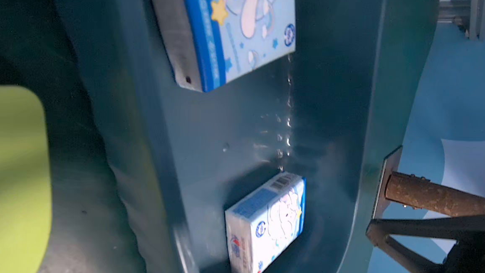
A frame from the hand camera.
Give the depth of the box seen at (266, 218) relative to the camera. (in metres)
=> about 0.196 m
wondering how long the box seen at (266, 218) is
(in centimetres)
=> about 8.2 cm
